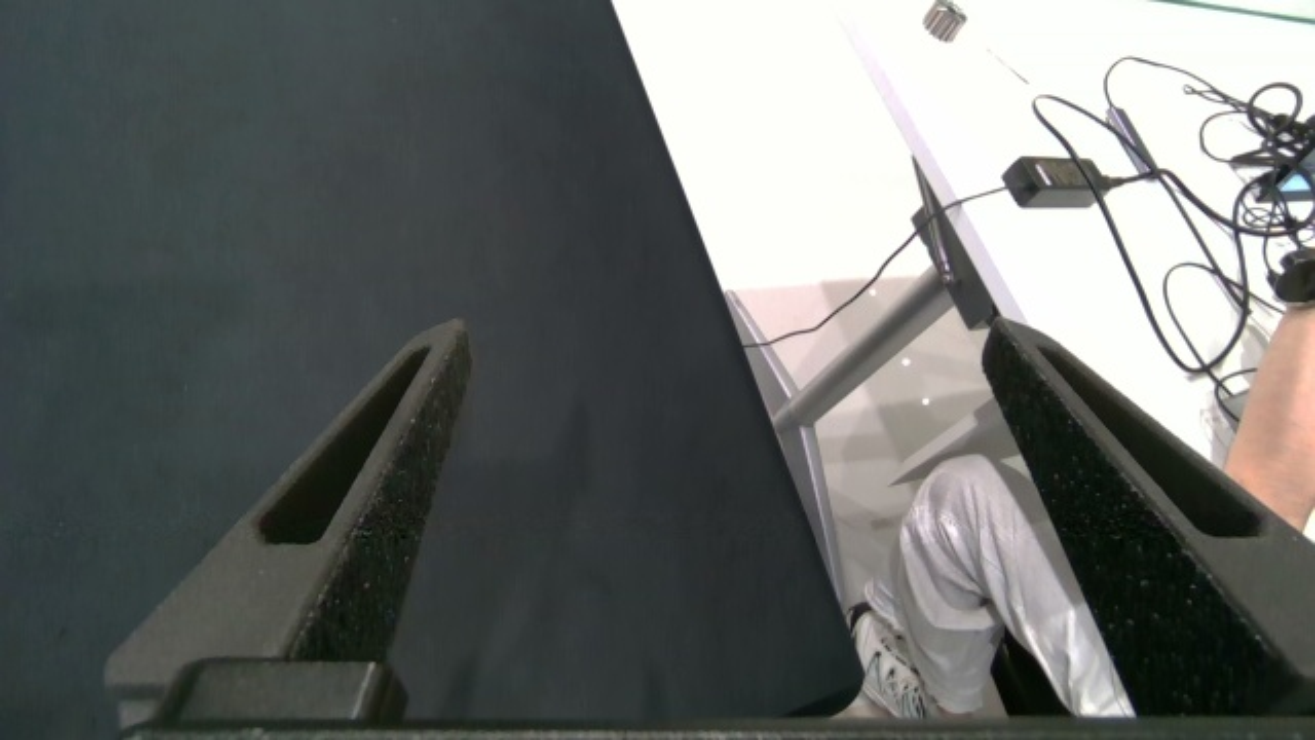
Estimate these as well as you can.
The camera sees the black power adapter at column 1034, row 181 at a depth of 70 centimeters.
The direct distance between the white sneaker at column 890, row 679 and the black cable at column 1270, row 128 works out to 102 centimeters.
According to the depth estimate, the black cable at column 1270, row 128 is 100 centimeters from the camera.
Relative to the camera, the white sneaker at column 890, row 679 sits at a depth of 104 centimeters.
